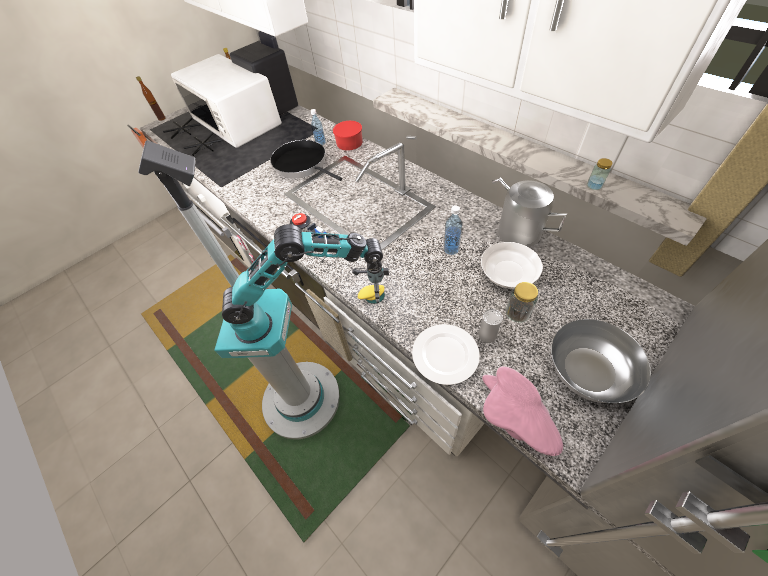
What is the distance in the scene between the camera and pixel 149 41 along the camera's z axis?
275.7 centimetres

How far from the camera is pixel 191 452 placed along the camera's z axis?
2189 millimetres

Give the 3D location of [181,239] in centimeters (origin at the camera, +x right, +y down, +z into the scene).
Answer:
(-180.2, -43.2, 329.2)

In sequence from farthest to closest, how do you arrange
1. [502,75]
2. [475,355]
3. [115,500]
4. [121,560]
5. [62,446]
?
[62,446], [115,500], [121,560], [475,355], [502,75]

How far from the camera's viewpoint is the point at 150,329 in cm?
273.8

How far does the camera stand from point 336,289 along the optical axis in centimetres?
169.3

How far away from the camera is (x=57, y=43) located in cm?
242.6

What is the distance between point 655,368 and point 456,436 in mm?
855

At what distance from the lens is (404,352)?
1519mm

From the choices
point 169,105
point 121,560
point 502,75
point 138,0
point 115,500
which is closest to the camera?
point 502,75

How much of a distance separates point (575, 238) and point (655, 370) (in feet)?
4.029

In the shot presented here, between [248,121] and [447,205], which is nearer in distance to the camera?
[447,205]

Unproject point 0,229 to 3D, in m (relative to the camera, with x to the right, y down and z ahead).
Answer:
(-2.829, -0.431, 2.728)

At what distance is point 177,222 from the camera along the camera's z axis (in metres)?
3.433

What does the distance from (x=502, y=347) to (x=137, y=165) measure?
3.323m

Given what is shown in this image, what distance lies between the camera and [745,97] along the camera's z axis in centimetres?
130.4

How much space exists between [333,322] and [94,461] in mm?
1764

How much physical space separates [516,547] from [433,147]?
8.326 feet

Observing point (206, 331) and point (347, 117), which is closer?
point (206, 331)

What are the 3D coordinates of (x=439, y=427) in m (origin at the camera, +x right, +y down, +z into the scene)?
(0.258, 0.650, 1.722)

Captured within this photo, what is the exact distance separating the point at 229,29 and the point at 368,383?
10.219 feet

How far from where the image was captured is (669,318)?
4.846 ft

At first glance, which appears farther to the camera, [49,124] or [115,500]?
[49,124]
